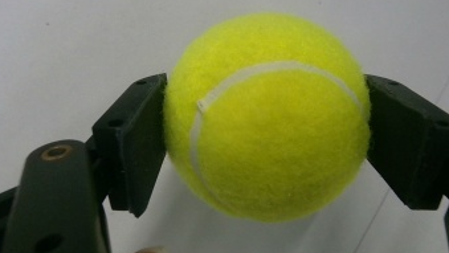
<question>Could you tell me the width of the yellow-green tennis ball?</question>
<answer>66 millimeters</answer>
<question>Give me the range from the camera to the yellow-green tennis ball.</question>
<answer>79 millimeters</answer>
